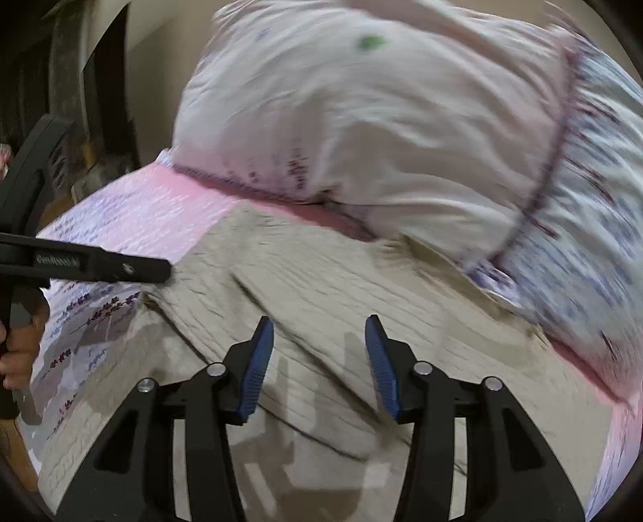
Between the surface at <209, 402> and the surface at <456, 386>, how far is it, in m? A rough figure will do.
approximately 0.08 metres

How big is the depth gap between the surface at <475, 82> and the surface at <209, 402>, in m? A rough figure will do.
approximately 0.08 metres

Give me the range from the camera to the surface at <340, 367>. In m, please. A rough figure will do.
approximately 0.15 metres

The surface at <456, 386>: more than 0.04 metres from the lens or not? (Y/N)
Y

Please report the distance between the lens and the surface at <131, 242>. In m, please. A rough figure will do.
approximately 0.21 metres

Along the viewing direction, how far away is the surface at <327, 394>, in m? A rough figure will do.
approximately 0.14 metres

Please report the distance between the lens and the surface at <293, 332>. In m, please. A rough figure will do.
approximately 0.16 metres

